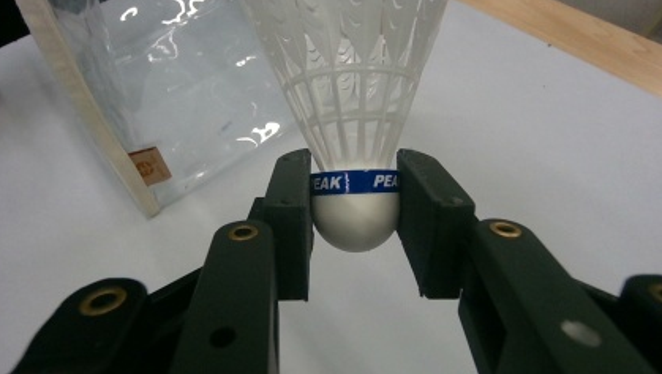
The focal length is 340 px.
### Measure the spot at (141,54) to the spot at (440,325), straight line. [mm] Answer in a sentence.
Measured in 3D, the distance from the spot at (141,54) to the spot at (440,325) is 373mm.

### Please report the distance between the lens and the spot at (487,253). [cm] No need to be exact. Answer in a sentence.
The spot at (487,253) appears at a camera distance of 7cm.

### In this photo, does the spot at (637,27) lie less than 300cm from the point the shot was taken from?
yep

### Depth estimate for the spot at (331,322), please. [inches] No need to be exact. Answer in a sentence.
Looking through the camera, the spot at (331,322) is about 8in away.

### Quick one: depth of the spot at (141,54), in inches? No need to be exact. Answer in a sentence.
The camera is separated from the spot at (141,54) by 14in.

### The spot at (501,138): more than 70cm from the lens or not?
nope

